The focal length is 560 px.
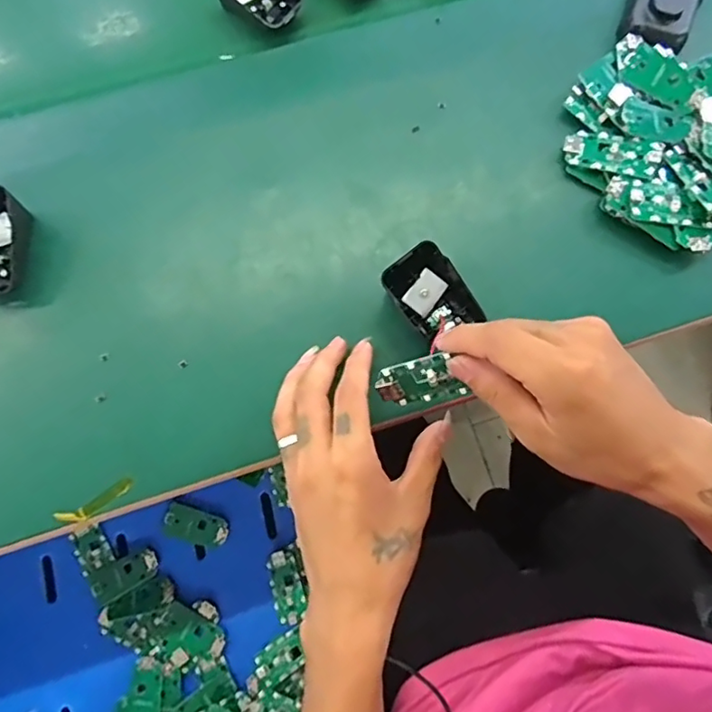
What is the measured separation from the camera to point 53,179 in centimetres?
40.4

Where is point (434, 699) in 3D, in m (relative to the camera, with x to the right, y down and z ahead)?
(0.063, 0.265, 0.460)

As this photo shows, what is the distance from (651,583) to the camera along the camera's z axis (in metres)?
0.56

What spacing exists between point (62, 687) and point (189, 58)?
576 millimetres

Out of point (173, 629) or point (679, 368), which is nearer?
point (173, 629)

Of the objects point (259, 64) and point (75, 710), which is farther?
point (75, 710)

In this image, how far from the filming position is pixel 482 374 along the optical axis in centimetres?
29.4

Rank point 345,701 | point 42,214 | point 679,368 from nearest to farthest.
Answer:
point 345,701, point 42,214, point 679,368

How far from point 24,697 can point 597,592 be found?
0.56 m

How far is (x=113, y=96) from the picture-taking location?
1.409 feet

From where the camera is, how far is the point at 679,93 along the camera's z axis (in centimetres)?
39.3

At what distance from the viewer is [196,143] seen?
1.367 feet

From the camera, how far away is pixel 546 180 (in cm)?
39.6

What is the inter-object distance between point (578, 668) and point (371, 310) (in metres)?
0.33

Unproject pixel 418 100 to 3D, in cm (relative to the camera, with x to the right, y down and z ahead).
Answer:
(4.8, -19.5, 41.0)

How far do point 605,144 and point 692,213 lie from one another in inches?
3.05

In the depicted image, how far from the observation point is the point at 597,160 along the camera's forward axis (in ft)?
1.26

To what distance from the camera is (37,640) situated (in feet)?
1.86

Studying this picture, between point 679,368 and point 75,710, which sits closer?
point 75,710

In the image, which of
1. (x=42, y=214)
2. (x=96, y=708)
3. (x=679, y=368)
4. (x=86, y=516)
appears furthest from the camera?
(x=679, y=368)

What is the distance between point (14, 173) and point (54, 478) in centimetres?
21.4

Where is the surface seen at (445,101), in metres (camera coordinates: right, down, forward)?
(0.069, -0.193, 0.407)

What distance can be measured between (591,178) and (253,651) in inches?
19.97
